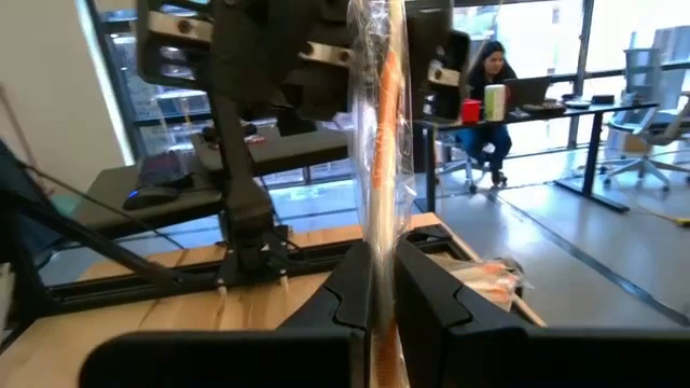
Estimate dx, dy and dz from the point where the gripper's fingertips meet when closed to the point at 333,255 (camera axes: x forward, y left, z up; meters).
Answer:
(0.565, 0.046, -0.101)

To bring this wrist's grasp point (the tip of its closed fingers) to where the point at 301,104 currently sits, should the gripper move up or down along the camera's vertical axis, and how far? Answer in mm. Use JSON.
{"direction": "up", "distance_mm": 71}

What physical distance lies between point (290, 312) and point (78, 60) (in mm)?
3490

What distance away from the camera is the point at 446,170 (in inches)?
139.43

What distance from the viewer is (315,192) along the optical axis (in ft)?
11.741

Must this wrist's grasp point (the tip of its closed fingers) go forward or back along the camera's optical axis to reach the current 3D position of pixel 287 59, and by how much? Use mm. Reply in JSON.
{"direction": "forward", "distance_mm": 39}

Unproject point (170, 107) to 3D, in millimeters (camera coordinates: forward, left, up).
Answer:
(3250, 1694, 808)

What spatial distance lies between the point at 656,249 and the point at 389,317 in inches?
108.51

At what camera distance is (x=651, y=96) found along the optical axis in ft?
8.647

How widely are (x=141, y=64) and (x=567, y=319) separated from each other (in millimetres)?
1971

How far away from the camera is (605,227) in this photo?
2436 mm

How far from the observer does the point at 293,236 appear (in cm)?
76.4

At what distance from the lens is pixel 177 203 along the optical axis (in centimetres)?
86.9

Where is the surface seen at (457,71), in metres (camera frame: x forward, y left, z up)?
(0.221, -0.067, 0.077)

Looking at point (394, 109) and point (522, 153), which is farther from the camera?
point (522, 153)

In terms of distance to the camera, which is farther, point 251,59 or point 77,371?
point 77,371

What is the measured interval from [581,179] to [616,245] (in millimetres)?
1202

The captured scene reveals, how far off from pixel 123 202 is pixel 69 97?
2.912 m

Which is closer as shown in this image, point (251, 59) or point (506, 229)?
point (251, 59)

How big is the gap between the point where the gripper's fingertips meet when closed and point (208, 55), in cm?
14.2

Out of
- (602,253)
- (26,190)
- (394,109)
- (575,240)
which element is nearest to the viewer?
(394,109)

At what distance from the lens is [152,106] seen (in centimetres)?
322.5

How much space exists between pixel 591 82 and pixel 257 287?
443.6 cm

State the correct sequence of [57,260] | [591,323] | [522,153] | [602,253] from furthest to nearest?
[522,153] → [57,260] → [602,253] → [591,323]

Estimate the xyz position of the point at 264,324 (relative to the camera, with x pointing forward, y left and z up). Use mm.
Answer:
(522, 131, -196)

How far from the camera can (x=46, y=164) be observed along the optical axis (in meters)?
3.066

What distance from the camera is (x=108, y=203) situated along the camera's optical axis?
87.7 centimetres
